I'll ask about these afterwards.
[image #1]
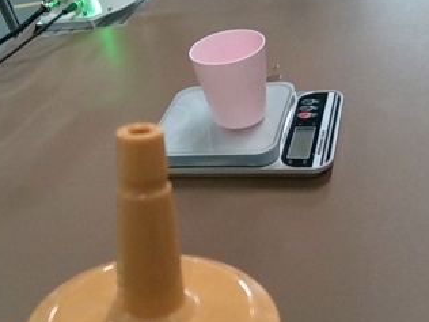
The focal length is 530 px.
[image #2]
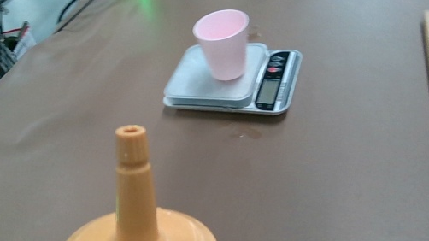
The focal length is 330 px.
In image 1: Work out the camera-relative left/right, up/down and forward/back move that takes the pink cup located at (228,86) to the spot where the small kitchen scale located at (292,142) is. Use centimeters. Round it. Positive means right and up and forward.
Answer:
[+7, -5, +3]
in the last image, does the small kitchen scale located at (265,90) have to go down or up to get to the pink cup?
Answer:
up
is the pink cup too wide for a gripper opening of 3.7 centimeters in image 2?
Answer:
Yes.
